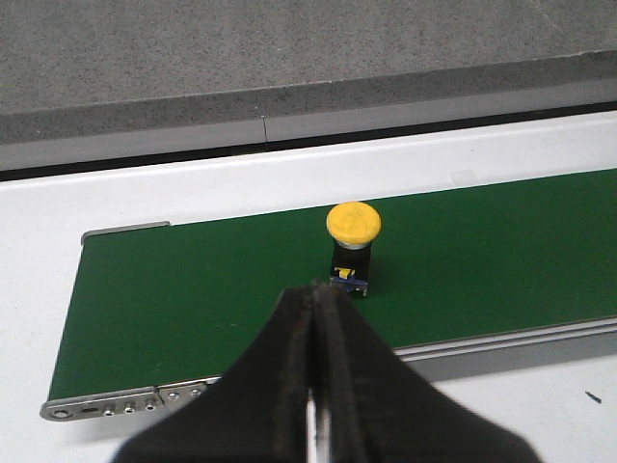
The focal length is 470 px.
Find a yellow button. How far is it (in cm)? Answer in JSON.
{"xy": [352, 222], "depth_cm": 32.8}
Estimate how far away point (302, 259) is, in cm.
40.2
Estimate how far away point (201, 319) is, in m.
0.37
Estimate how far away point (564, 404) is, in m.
0.38
